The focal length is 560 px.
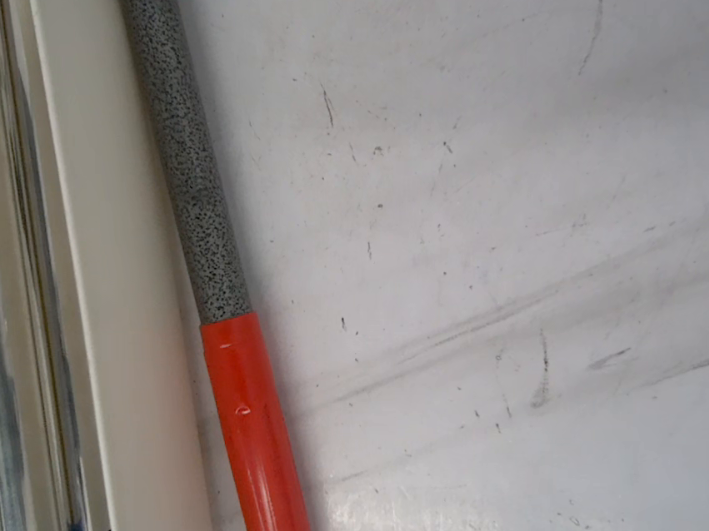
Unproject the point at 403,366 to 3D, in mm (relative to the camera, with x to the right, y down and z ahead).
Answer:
(20, 40, 236)

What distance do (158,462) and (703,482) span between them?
20.8 cm

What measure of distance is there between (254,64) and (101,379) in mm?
135

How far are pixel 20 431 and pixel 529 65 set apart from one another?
0.234m

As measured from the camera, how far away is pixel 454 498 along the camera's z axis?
0.774 ft

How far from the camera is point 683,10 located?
206 mm

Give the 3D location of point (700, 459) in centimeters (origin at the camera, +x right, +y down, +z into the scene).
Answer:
(13.2, 7.0, 21.5)

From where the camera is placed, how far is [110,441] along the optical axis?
0.184 meters

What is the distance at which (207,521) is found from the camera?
0.242 metres

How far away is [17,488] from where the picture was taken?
0.208 metres

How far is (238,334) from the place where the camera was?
0.227m

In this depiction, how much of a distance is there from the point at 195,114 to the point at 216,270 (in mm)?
60

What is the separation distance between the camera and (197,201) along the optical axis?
0.227 metres

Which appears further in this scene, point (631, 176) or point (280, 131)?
point (280, 131)

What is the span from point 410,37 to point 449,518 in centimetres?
18.7

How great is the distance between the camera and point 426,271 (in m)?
0.231

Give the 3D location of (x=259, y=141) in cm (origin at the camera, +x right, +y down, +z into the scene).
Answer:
(-4.1, -5.0, 24.2)

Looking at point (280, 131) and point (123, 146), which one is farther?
point (280, 131)

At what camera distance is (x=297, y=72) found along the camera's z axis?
0.237 meters

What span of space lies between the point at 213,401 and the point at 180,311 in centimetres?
4.0

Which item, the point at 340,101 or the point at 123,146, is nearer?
the point at 123,146
